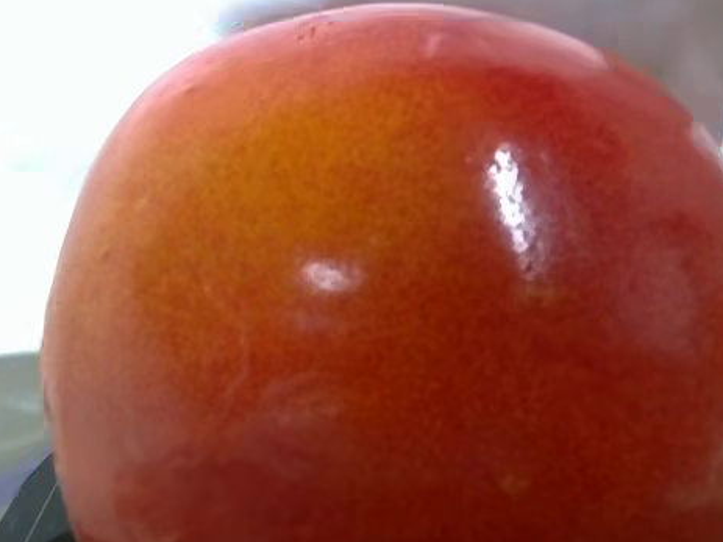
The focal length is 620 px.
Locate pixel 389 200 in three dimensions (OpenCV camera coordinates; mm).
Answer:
(2, -6, 51)

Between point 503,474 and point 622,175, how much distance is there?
28mm

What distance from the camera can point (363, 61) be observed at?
0.055 m

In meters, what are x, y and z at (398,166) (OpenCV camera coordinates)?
(0.003, -0.009, 0.052)

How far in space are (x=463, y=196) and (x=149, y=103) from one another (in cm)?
3.2

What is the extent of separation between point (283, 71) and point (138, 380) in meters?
0.030

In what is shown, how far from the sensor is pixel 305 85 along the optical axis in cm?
5.4

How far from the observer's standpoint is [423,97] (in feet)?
0.174

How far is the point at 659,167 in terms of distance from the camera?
5.6cm

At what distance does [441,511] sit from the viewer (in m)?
0.051

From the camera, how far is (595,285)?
0.172 ft

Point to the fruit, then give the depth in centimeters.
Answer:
(423, 344), 5.1 centimeters

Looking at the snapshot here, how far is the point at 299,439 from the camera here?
0.050 m

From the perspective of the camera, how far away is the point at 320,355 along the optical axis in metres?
0.050

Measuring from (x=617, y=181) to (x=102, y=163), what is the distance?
0.048 meters
